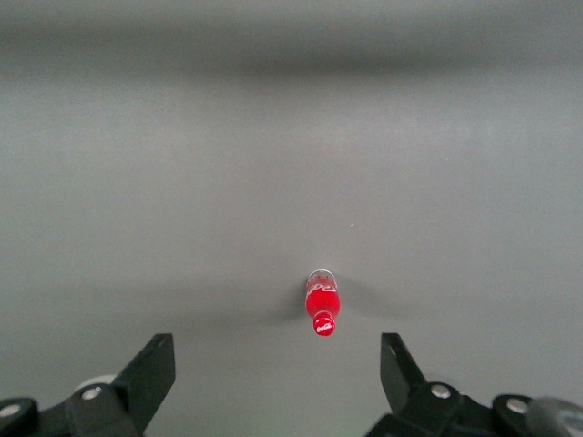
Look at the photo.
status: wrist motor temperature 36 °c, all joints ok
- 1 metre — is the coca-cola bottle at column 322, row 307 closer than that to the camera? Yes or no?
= Yes
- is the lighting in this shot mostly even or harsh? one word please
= even
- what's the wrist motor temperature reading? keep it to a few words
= 36 °c
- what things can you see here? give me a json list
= ["small red bottle", "black gripper fingers", "grey surface"]
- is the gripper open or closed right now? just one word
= open
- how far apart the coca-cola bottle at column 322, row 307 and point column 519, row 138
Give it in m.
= 0.422
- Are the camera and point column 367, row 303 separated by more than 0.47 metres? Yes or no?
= Yes
